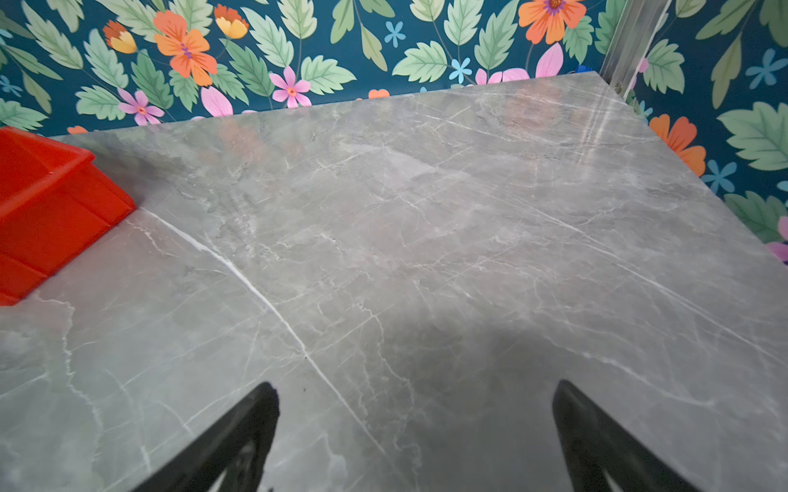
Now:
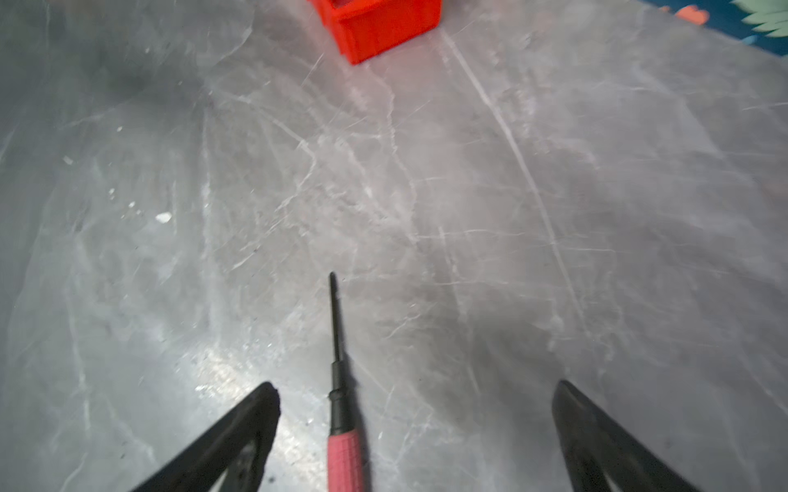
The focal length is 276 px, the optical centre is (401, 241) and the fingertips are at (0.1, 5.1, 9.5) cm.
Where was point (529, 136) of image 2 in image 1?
[254, 254]
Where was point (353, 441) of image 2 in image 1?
out of view
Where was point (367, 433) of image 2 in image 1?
out of view
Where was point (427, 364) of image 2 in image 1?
out of view
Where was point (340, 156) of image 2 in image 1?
out of view
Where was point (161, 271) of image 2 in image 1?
out of view
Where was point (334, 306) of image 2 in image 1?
out of view
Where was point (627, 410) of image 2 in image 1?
out of view
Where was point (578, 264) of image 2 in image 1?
[343, 359]
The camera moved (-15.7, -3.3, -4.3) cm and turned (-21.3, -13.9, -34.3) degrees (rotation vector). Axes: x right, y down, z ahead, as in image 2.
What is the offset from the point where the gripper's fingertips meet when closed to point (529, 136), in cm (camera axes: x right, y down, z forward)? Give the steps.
Match in image 1: (254, 254)
Lens distortion: small
Corrected for the turn = (254, 254) rotated by (21.3, 13.9, 34.3) degrees = (367, 88)
Disparity in x = 367 - 529 = -162 px
Pixels from centre = 367 - 401 = -34 px
Depth = (focal length * move right - pixels from centre * move ahead) / disparity = (276 * (-15.7) - (-34) * (-4.3)) / (-162) = (-4333.2 - 146.2) / (-162) = -4479.4 / (-162) = 27.7 cm
Right of the camera: about 12.8 cm
Down from the camera: about -9.8 cm
From the fingertips = (right, down, depth) - fingertips = (12.8, -9.8, 27.7) - (0.1, 5.1, 9.5) = (12.7, -14.9, 18.2) cm
Between the fingers? no
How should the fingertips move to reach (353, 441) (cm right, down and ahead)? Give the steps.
Match in image 1: out of view, so can't triangulate
Depth: about 18.5 cm
Right of the camera: about -3.2 cm
Down from the camera: about 12.5 cm
From the fingertips = (right, down, depth) - fingertips = (-3.2, 12.5, 18.5) - (0.1, 5.1, 9.5) = (-3.3, 7.4, 9.0) cm
Between the fingers? no
